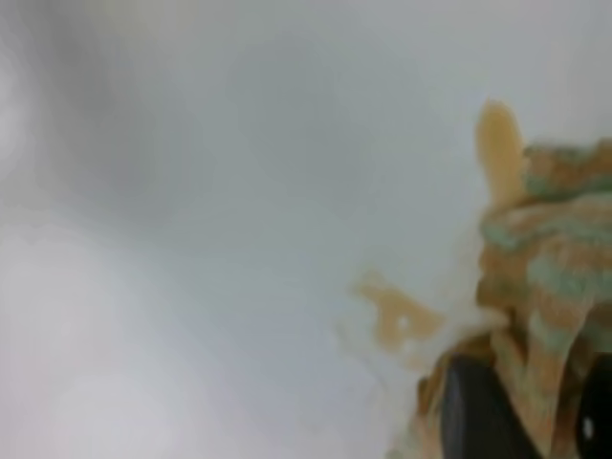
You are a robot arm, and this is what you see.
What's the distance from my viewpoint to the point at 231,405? 23 cm
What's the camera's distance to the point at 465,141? 19 cm
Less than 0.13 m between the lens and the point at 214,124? no
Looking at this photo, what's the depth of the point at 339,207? 21 cm
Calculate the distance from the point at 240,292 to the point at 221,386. 4 cm
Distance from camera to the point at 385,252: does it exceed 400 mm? no
